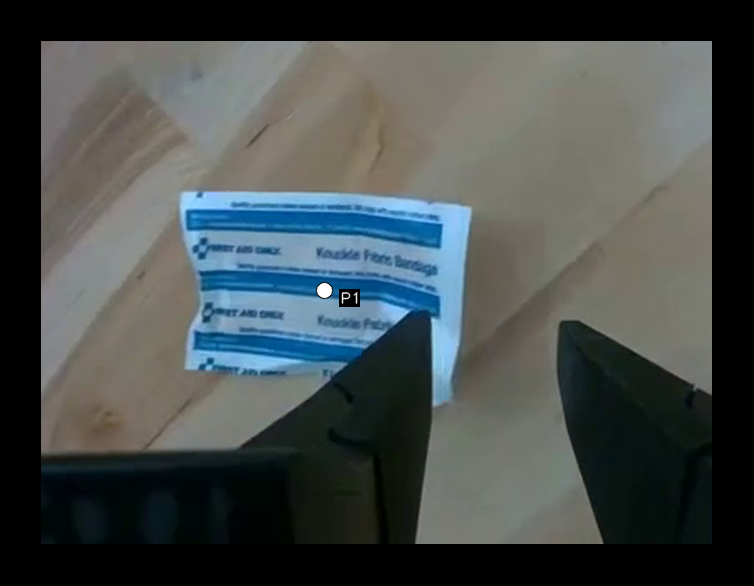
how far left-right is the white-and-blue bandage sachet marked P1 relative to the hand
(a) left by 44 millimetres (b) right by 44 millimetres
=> a
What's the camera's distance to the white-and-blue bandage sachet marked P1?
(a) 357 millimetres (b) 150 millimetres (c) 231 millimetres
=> b
